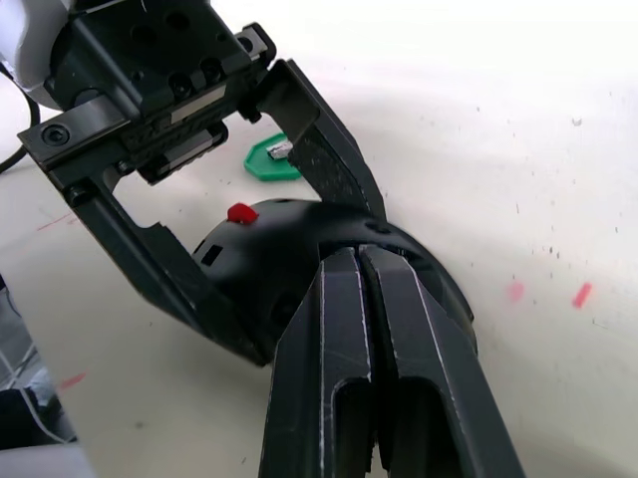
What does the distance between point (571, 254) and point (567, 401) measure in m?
0.05

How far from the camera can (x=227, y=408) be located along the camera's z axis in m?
0.11

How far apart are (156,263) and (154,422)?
4.7 centimetres

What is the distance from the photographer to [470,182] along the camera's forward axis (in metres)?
0.16

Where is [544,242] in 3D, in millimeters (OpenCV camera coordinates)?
(78, 3, 131)

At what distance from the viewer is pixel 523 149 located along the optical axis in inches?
6.64

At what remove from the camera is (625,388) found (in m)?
0.09

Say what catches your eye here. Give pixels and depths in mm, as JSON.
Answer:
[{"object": "green disc", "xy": [272, 163], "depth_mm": 198}]

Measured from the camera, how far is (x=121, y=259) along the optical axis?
10.2 cm

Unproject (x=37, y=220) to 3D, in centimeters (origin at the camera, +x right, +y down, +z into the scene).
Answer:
(-14.9, -0.6, 20.4)

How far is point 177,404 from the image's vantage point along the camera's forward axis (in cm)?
11.1

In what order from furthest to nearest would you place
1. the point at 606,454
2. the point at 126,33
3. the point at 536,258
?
the point at 536,258 > the point at 126,33 > the point at 606,454

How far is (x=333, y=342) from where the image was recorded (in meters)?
0.06

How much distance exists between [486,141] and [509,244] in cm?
6.5

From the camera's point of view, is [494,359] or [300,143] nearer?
[494,359]

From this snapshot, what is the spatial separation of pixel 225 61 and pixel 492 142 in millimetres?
124

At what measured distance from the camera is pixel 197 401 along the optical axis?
11.0cm

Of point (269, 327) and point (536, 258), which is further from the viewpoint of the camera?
point (536, 258)
